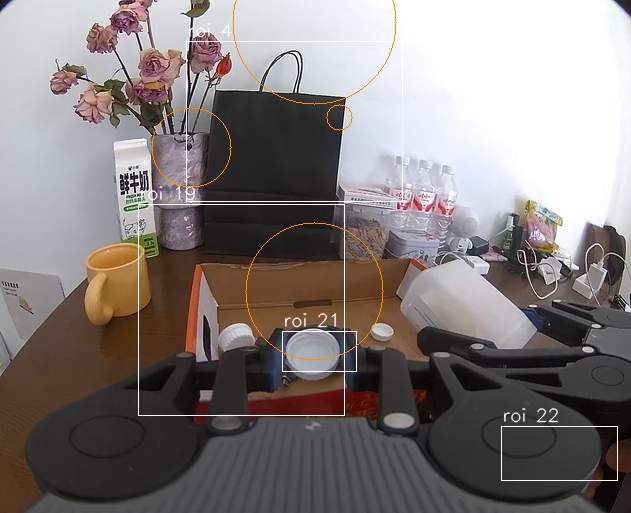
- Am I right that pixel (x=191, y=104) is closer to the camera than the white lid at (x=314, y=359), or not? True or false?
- False.
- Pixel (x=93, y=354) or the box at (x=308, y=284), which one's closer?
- Pixel (x=93, y=354).
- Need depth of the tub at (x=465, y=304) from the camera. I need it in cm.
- Approximately 16.3 cm.
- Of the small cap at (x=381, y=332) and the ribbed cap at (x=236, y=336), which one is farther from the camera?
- The small cap.
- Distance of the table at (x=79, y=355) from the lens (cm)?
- Approximately 26.1 cm.
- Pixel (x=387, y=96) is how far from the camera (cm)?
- Approximately 58.5 cm.
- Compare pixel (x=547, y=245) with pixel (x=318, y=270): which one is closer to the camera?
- Pixel (x=318, y=270).
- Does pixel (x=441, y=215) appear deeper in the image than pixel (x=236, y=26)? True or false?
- True.
